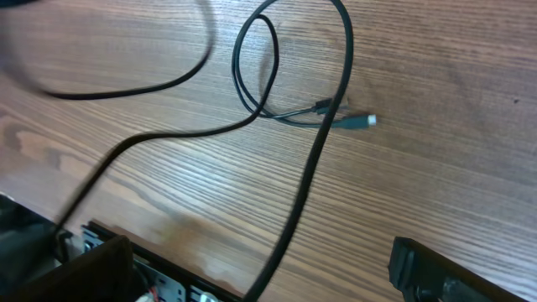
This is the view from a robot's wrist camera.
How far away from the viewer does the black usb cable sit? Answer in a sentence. In this image, the depth of the black usb cable is roughly 25.8 cm.
